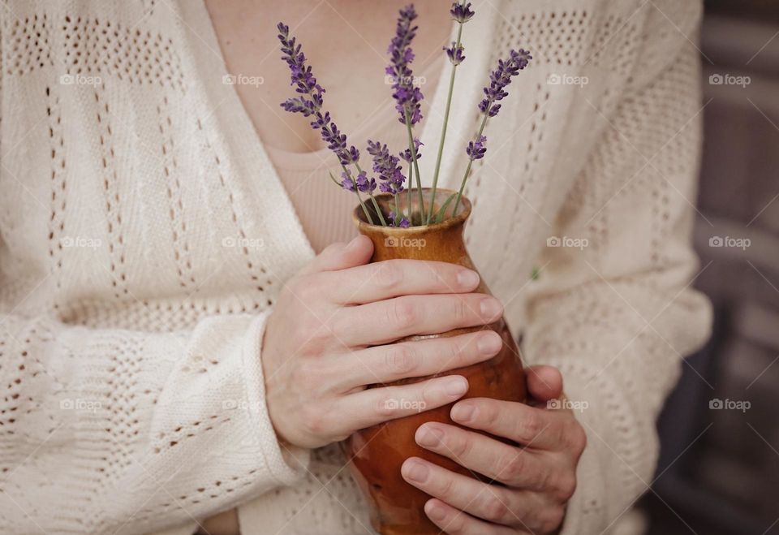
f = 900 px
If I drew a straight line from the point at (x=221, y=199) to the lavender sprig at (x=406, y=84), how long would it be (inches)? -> 8.3 inches
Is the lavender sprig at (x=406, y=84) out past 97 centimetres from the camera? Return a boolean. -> False
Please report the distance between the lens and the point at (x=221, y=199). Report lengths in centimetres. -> 63.7 centimetres
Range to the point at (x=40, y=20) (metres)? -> 0.613 metres
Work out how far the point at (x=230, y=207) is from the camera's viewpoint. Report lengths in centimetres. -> 63.8 centimetres
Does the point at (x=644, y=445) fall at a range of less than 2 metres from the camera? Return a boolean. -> True
